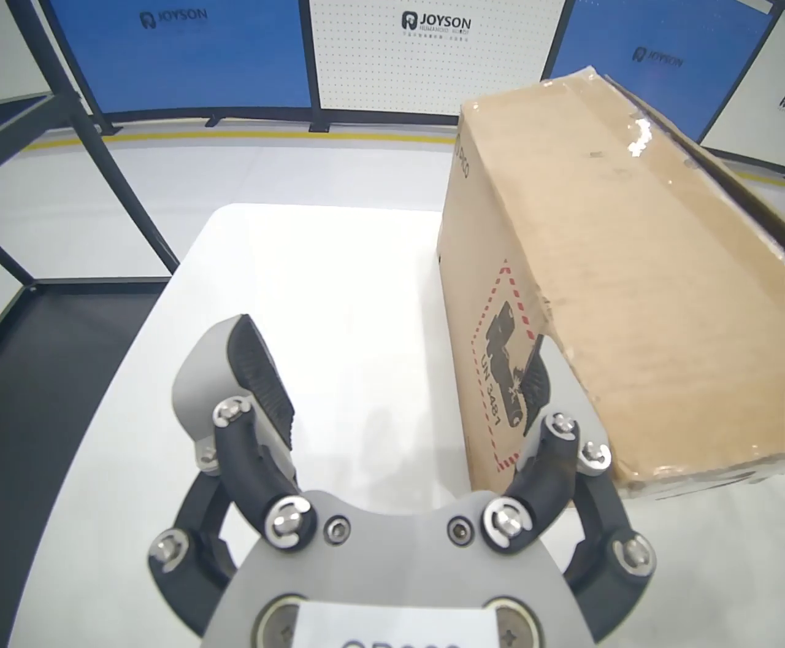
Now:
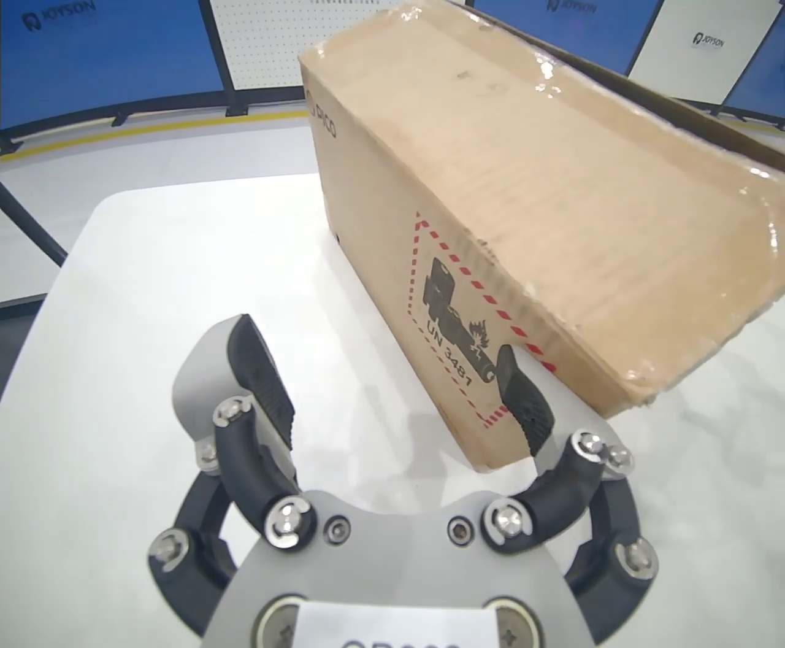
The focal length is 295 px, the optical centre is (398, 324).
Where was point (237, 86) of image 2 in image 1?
[323, 105]
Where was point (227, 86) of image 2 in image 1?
[315, 104]
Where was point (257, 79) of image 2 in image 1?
[342, 101]
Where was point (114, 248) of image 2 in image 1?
[227, 256]
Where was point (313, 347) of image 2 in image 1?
[408, 386]
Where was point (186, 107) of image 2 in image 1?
[274, 118]
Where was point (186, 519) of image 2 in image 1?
on the gripper
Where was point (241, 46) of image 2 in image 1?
[333, 68]
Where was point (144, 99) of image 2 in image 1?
[238, 106]
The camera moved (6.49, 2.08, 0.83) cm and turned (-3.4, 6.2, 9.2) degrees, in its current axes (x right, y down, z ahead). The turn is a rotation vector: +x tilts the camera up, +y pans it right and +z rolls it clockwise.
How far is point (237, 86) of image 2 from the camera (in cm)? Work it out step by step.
In image 1: (323, 105)
Lens distortion: too large to triangulate
Depth: about 171.8 cm
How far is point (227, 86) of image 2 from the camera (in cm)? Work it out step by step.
In image 1: (315, 104)
Lens distortion: too large to triangulate
Depth: about 170.7 cm
